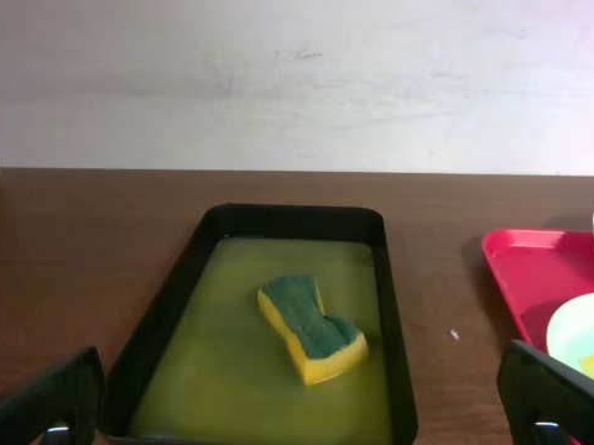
Is the tray at pixel (548, 266) to the left of the tool center point of the end effector?
No
Measured against the sponge, does the tray at pixel (548, 266) sit left or right in the frame?
Right
If someone slid the sponge over to the tray at pixel (548, 266), would it travel up or down in the frame?
Up
